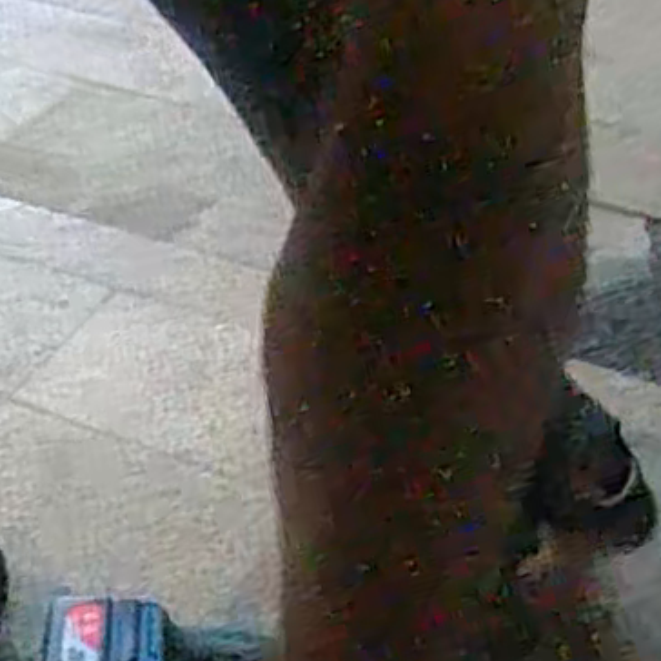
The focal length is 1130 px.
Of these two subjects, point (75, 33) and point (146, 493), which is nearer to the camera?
point (146, 493)

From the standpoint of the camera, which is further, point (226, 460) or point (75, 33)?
point (75, 33)

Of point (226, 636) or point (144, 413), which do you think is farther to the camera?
point (144, 413)

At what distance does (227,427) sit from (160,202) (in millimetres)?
488

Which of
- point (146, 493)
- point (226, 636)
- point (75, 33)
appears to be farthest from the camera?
point (75, 33)

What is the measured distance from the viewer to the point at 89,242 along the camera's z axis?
1211 mm

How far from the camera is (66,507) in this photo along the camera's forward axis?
0.927 meters

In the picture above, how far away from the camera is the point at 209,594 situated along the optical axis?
2.864 feet

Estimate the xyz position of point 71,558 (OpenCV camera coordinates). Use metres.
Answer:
(-0.210, 0.184, 0.886)

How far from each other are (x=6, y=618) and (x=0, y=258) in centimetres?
47.2

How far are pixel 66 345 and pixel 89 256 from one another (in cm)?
13.2

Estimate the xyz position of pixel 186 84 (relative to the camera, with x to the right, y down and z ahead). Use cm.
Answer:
(-19.2, -32.0, 151.7)

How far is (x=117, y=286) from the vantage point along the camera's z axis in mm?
1170

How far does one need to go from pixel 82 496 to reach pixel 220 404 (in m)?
0.158

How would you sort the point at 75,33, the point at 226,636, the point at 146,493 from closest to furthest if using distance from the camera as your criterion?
the point at 226,636, the point at 146,493, the point at 75,33

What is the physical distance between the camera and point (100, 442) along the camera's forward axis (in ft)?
3.259

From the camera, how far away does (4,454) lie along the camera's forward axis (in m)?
0.972

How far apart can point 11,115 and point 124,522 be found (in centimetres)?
73.3

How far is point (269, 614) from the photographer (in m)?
0.855

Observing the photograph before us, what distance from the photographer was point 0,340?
1092 mm

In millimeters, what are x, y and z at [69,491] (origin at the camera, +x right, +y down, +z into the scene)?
(-224, 138, 945)

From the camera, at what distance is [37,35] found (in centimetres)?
158.2

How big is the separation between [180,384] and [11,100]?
1.929 feet
